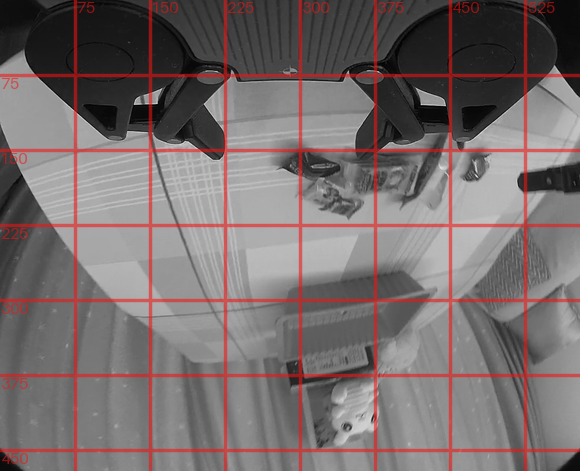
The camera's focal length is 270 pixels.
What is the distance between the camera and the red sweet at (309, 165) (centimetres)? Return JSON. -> {"answer_cm": 23.3}
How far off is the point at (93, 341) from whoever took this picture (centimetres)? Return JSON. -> {"answer_cm": 68.7}
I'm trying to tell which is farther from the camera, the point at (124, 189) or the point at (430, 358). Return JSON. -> {"answer": "point at (430, 358)"}
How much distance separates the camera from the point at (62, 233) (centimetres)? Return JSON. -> {"answer_cm": 25.3}
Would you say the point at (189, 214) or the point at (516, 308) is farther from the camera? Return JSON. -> {"answer": "point at (516, 308)"}
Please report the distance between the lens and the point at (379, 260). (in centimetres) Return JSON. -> {"answer_cm": 41.7}
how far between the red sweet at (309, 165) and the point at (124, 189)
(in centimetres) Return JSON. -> {"answer_cm": 18.2}
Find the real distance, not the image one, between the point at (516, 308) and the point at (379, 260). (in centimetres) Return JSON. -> {"answer_cm": 132.7}
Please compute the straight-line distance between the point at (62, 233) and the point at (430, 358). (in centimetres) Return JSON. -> {"answer_cm": 138.5}
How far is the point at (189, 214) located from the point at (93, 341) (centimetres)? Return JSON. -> {"answer_cm": 82.7}
